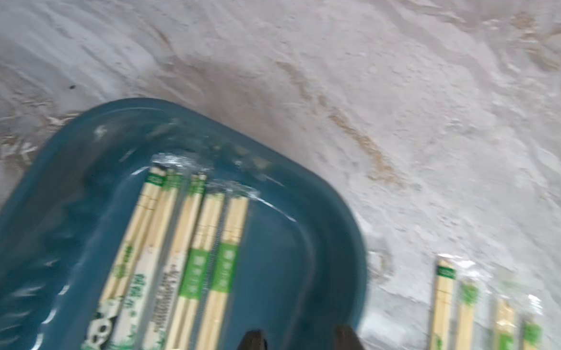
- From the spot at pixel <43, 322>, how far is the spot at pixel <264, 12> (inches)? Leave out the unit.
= 9.1
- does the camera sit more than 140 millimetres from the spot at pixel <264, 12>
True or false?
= True.
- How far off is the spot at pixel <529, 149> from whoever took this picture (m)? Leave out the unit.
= 0.235
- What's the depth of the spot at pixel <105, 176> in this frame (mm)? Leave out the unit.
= 203
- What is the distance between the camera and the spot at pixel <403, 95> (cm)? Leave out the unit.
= 23.4
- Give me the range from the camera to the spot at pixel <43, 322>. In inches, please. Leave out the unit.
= 7.8
